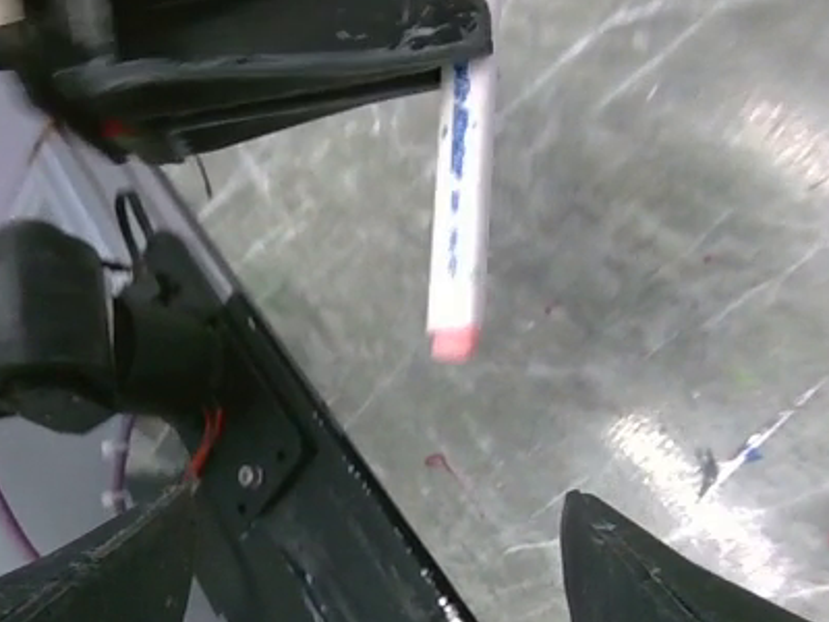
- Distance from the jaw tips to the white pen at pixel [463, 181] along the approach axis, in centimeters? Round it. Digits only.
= 7
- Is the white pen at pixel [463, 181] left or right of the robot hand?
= right
